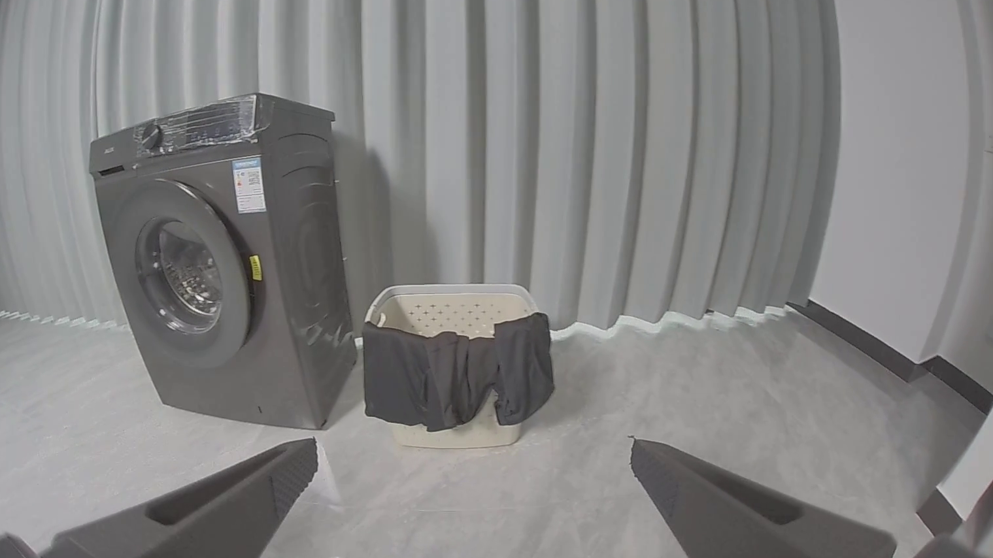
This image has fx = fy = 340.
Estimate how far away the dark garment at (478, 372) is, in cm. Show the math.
Physical size ~ 40.2 cm
Opposite edges: (364, 379), (552, 368)
Apparent size = sqrt((552 - 364)**2 + (379 - 368)**2) = 188 px
Distance = focal length * physical size / apparent size = 340 * 40.2 / 188 = 72.7 cm
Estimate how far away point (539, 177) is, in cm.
119.6
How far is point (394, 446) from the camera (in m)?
0.806
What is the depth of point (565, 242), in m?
1.209
